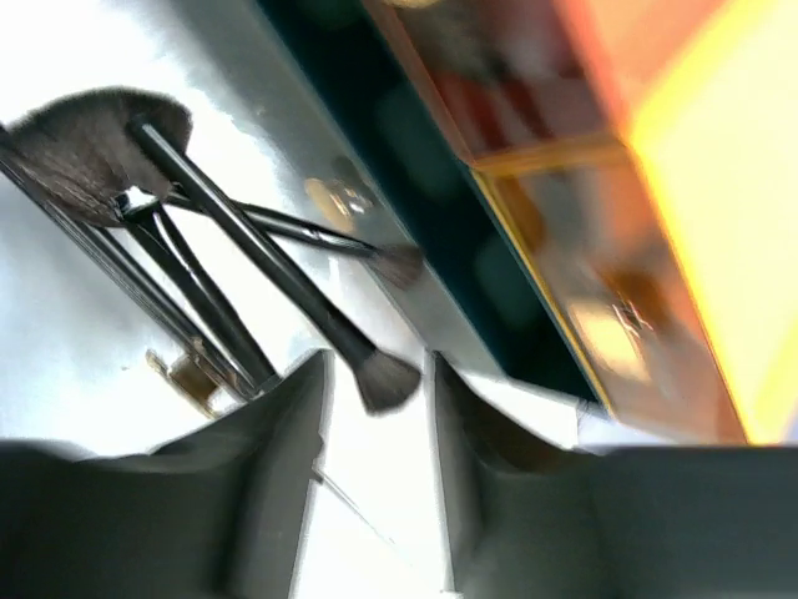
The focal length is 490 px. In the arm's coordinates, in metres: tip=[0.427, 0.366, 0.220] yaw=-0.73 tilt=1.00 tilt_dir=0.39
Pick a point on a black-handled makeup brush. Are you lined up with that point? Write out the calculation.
Black-handled makeup brush: pixel (387, 377)
Where the gripper would land if lowered straight down: (216, 324)
Gap right in the picture: about 0.062 m
Gap up in the picture: about -0.025 m
Picture right, in the arm's axes = (cos(yaw), sin(yaw)) = (cos(-0.73), sin(-0.73)) = (0.745, -0.667)
Picture up, in the arm's axes = (-sin(yaw), cos(yaw)) = (0.667, 0.745)
Move = gap right * picture right + gap up * picture up = 0.062 * (0.745, -0.667) + (-0.025) * (0.667, 0.745) = (0.030, -0.060) m
New position = tip + move = (0.427, 0.366) + (0.030, -0.060) = (0.457, 0.306) m
Distance to move = sqrt(0.030^2 + (-0.060)^2) = 0.067 m
Lined up (within 0.02 m)? 0.067 >= 0.02, so no
